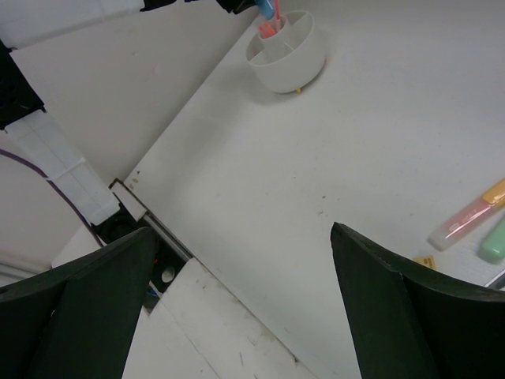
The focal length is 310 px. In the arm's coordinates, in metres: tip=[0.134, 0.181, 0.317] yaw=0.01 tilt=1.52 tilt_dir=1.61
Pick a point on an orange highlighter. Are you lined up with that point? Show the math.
Orange highlighter: at (486, 205)
Going straight down, the gripper lands at: (378, 339)
Gap right in the image ≈ 0.156 m
Gap up in the image ≈ 0.124 m
Image right, in the arm's axes = (cos(yaw), sin(yaw)) = (cos(0.01), sin(0.01)) = (1.000, 0.010)
Image up, in the arm's axes = (-sin(yaw), cos(yaw)) = (-0.010, 1.000)
Move = gap right · image right + gap up · image up = 0.156 · (1.000, 0.010) + 0.124 · (-0.010, 1.000) = (0.155, 0.126) m
Target = tip + move = (0.134, 0.181) + (0.155, 0.126) = (0.289, 0.307) m
Distance to move = √(0.155² + 0.126²) = 0.200 m
Lined up (within 0.02 m)? 0.200 ≥ 0.02, so no
